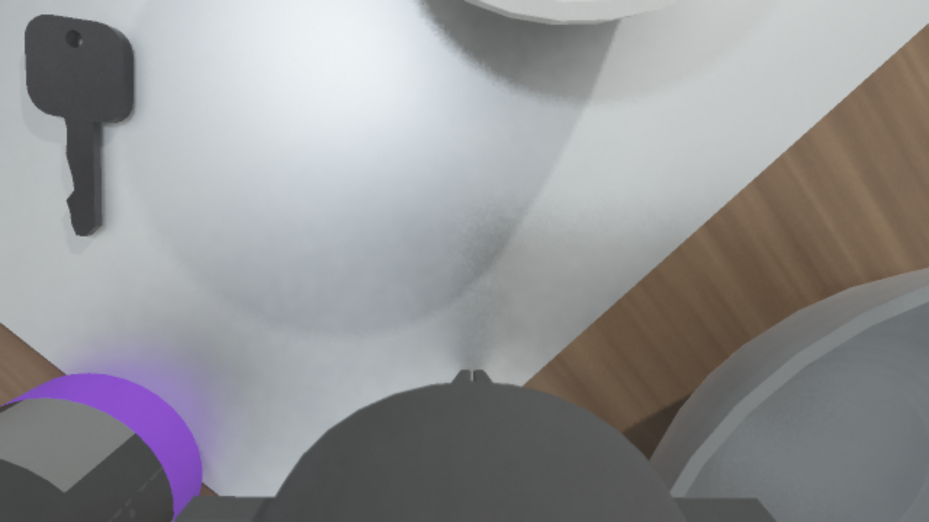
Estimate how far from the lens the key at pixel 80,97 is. 120 millimeters
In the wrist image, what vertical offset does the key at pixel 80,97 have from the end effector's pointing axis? 76 millimeters up
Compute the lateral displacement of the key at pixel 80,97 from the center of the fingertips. 98 millimeters to the left
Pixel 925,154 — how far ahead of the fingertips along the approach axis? 5 millimeters
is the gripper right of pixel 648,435 No
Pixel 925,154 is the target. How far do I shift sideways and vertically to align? 121 millimeters to the right, then 62 millimeters up
